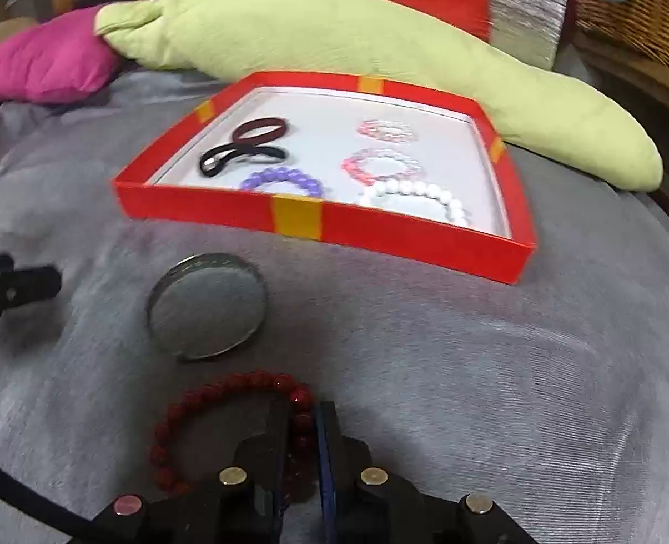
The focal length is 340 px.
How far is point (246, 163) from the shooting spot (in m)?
0.25

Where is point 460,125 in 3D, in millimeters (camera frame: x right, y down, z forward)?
(142, -166, 339)

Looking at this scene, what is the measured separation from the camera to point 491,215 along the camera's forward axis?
221mm

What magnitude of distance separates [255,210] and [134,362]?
0.10m

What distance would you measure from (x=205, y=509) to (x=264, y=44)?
0.45m

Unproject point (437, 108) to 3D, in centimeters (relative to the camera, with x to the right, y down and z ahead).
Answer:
(12.3, -19.3, 35.6)

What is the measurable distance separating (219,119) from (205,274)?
21.8 cm

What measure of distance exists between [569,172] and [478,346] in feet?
1.11

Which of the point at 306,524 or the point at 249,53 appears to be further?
the point at 249,53

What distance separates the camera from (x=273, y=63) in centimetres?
36.7

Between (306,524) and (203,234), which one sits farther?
(203,234)

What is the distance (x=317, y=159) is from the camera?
25.3 cm

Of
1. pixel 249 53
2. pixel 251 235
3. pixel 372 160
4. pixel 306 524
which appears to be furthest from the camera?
pixel 249 53

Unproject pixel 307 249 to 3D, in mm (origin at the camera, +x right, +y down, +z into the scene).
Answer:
(-15, -13, 189)

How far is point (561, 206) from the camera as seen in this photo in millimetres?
271

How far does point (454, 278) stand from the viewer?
18.2 cm

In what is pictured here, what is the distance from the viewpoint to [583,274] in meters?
0.20

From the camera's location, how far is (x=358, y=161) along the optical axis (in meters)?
0.25

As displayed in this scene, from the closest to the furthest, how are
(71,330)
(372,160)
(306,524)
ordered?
(306,524) < (71,330) < (372,160)

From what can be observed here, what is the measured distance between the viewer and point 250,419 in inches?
4.76

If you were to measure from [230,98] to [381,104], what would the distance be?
0.17 m

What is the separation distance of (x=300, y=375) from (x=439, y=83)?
362 millimetres

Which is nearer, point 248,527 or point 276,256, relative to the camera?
point 248,527
